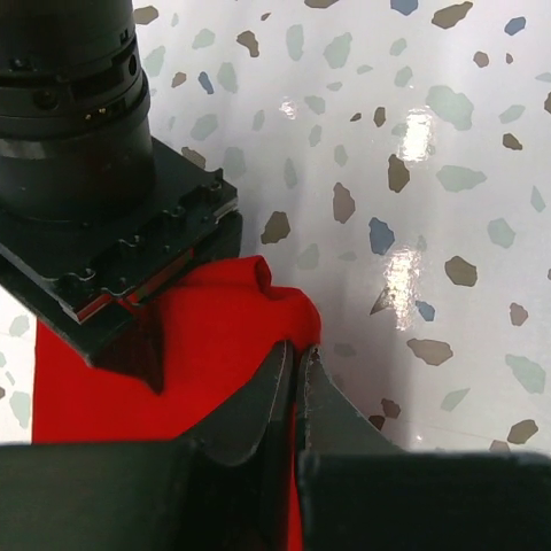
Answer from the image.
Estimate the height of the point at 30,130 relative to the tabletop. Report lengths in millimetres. 131
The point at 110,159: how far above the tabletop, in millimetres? 108
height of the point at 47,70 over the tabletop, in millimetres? 137
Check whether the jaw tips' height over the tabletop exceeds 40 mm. yes
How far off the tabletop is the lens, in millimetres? 217
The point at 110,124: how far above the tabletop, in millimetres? 115
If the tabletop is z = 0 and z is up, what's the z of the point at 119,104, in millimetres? 115
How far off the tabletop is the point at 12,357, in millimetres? 0
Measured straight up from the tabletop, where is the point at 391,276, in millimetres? 0
